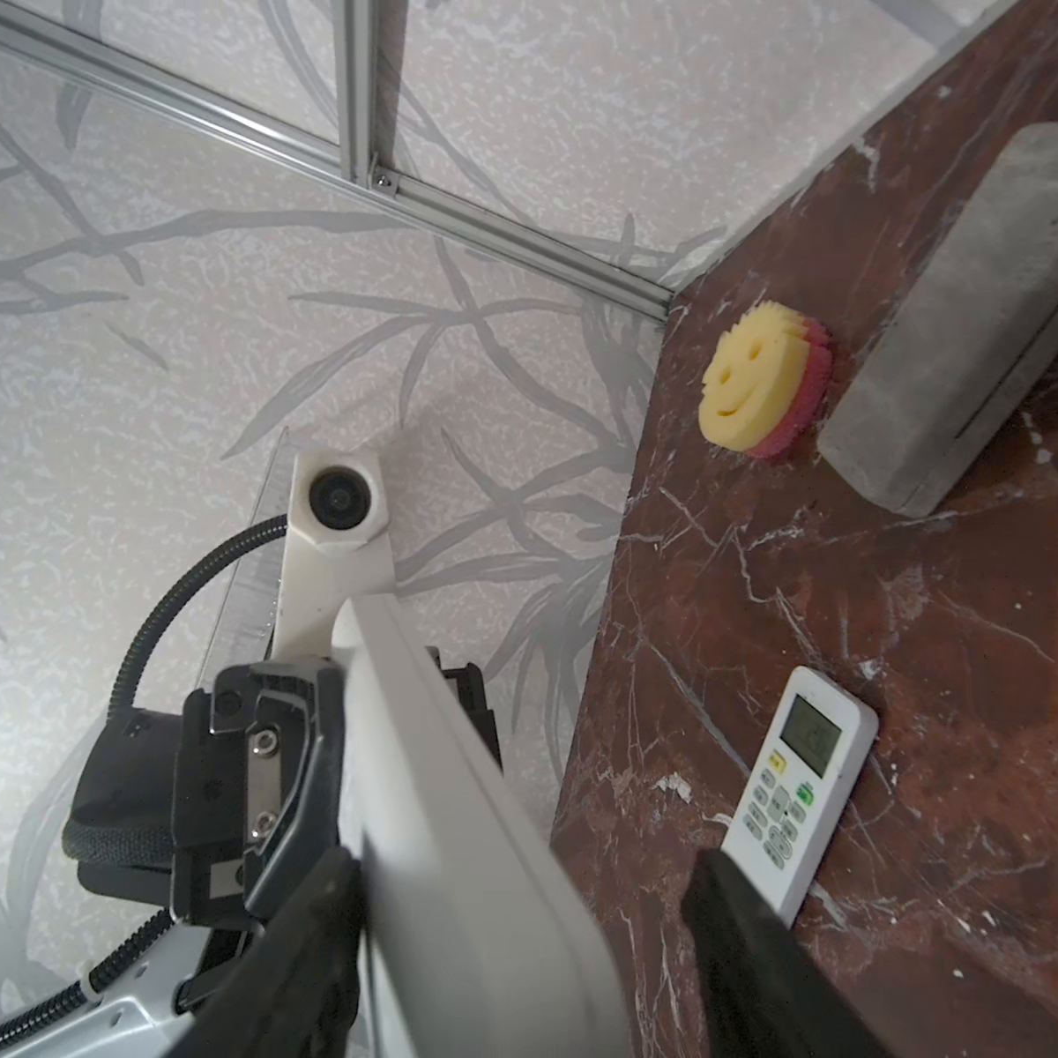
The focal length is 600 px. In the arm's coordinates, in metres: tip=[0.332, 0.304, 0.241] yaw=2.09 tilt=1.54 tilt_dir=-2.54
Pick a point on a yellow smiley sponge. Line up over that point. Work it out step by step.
Yellow smiley sponge: at (765, 376)
Spot straight below the gripper: right of the image
Gap right in the image ≈ 0.026 m (measured in the arm's xy plane; from this camera angle, the point appears left of the landing spot)
Gap up in the image ≈ 0.346 m
Image right, in the arm's axes = (cos(yaw), sin(yaw)) = (cos(2.09), sin(2.09)) = (-0.496, 0.868)
Image up, in the arm's axes = (-sin(yaw), cos(yaw)) = (-0.868, -0.496)
Move = gap right * image right + gap up * image up = 0.026 * (-0.496, 0.868) + 0.346 * (-0.868, -0.496) = (-0.313, -0.149) m
New position = tip + move = (0.332, 0.304) + (-0.313, -0.149) = (0.019, 0.155) m
Length of the move = sqrt((-0.313)^2 + (-0.149)^2) = 0.347 m
Lined up already (within 0.02 m)? 0.347 >= 0.02, so no
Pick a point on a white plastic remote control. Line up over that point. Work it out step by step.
White plastic remote control: at (807, 765)
Spot straight below the gripper: right of the image
Gap right in the image ≈ -0.106 m
Gap up in the image ≈ 0.153 m
Image right, in the arm's axes = (cos(yaw), sin(yaw)) = (cos(2.09), sin(2.09)) = (-0.496, 0.868)
Image up, in the arm's axes = (-sin(yaw), cos(yaw)) = (-0.868, -0.496)
Move = gap right * image right + gap up * image up = -0.106 * (-0.496, 0.868) + 0.153 * (-0.868, -0.496) = (-0.080, -0.168) m
New position = tip + move = (0.332, 0.304) + (-0.080, -0.168) = (0.252, 0.136) m
Length of the move = sqrt((-0.080)^2 + (-0.168)^2) = 0.186 m
Lined up already (within 0.02 m)? 0.186 >= 0.02, so no
